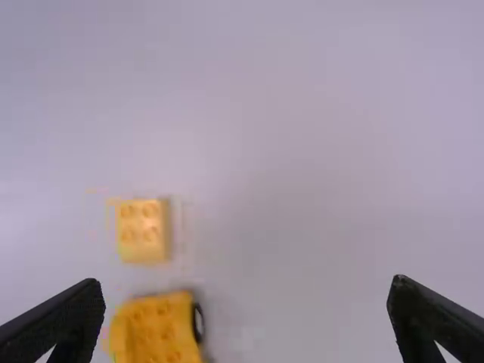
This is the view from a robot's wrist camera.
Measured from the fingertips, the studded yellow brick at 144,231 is 10.8 cm away.
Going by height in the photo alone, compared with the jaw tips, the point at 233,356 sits lower.
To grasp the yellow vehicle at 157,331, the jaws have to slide left.
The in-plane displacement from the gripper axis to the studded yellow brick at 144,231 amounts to 6.2 cm left and 3.3 cm down.
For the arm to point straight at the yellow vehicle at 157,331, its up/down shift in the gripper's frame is 8.6 cm down.
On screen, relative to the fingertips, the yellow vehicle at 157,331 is lower.
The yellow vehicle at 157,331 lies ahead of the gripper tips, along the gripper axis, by 5.2 cm.
